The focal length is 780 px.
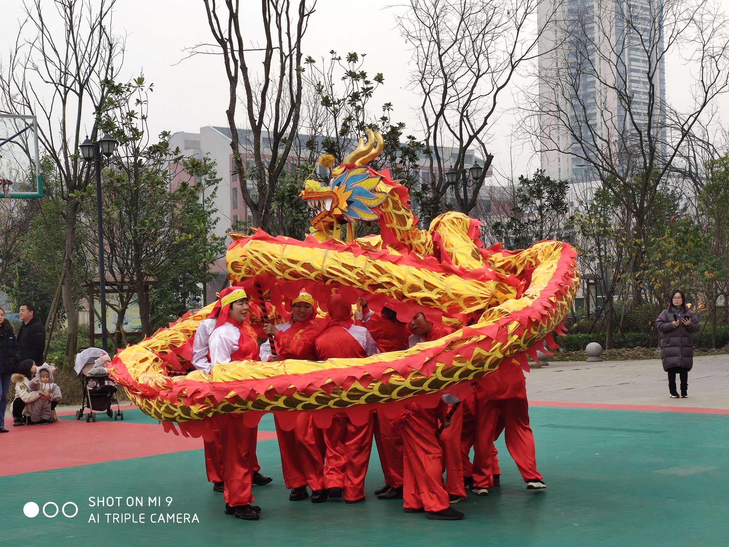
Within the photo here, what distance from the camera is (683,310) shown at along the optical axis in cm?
1024

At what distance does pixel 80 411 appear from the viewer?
10.7m

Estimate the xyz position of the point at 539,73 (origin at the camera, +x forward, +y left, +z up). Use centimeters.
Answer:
(1953, -440, 504)

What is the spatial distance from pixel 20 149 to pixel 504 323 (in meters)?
12.3

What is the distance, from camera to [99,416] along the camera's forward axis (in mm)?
11211

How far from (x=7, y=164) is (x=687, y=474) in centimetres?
1255

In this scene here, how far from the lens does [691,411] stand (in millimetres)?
9234

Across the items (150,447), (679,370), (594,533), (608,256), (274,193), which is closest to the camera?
(594,533)

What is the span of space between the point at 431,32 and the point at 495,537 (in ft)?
44.1

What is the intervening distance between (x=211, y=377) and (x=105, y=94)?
10.7m

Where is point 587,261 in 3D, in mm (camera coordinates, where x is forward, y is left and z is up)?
(23000, -6617, 361)

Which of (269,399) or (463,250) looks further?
(463,250)

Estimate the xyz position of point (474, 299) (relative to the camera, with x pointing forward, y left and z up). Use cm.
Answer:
(500, -71, -17)

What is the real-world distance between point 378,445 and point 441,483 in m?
0.77

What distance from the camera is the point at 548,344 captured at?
16.6 ft

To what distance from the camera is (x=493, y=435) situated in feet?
18.5

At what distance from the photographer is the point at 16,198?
575 inches

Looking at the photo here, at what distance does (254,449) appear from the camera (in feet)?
17.4

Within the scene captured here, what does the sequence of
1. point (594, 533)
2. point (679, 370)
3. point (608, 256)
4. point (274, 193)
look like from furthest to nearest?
1. point (608, 256)
2. point (274, 193)
3. point (679, 370)
4. point (594, 533)

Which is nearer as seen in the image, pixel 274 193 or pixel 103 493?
pixel 103 493

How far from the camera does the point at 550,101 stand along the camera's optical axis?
20.2 metres

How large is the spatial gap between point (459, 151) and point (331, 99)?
2.82 meters
